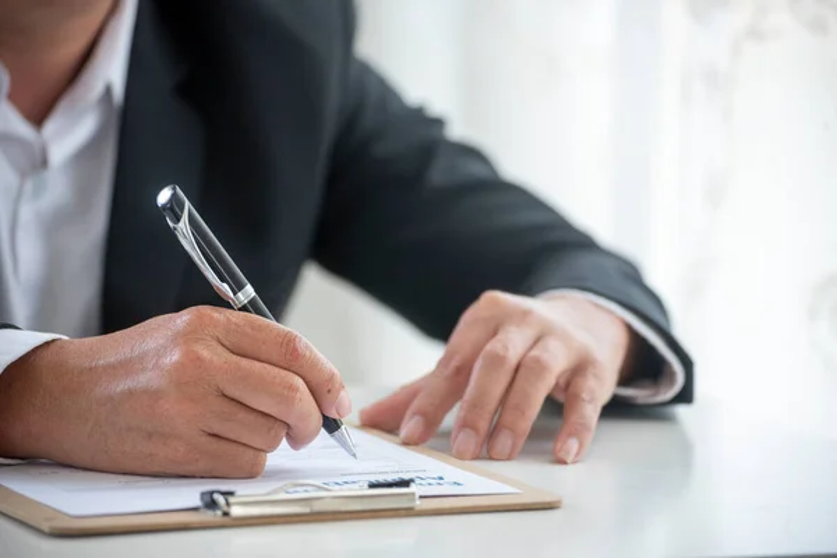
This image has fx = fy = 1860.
the silver and black pen located at 226,275 depth estimate (metres): 0.758
nearest to cam (the point at 735,172|the point at 148,438): point at 148,438
farthest of the point at 781,388 and the point at 516,377: point at 781,388
